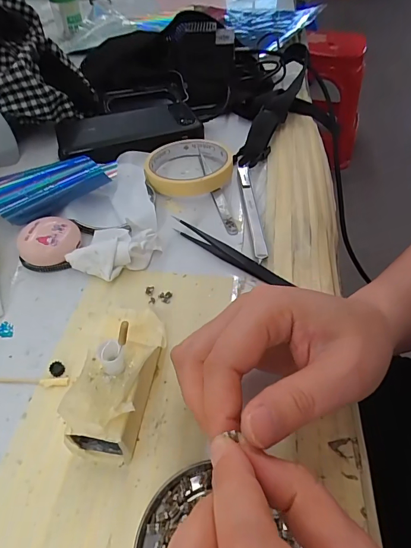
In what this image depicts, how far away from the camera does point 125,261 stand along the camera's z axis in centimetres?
29.2

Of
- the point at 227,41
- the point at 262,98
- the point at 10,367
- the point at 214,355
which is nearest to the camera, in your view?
the point at 214,355

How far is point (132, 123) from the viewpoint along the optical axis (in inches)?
16.30

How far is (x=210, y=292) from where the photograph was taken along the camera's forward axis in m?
0.29

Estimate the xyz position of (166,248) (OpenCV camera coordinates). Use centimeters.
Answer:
(-3.3, -2.2, 32.1)

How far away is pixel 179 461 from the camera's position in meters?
0.21

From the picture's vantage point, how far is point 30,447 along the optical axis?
8.35 inches

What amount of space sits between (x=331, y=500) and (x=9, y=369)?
0.677ft

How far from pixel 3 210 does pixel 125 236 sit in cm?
11.0

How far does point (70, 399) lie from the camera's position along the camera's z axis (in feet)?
0.63

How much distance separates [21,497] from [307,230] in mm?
274

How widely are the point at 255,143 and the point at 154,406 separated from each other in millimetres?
296

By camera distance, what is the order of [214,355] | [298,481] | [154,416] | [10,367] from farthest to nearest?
[10,367], [154,416], [214,355], [298,481]

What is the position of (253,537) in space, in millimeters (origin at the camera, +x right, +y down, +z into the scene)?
(13, 72, 103)

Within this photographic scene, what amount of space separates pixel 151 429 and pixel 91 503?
0.152 ft

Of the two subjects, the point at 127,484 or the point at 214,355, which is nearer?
the point at 214,355

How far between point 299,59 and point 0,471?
59.9cm

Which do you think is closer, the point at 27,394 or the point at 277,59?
the point at 27,394

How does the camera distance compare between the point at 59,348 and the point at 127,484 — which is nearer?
the point at 127,484

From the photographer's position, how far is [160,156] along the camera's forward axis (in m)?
0.40

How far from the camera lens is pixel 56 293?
29.1 centimetres

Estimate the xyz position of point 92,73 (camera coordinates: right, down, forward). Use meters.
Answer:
(-0.148, -0.263, 0.493)

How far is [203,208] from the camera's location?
354 millimetres
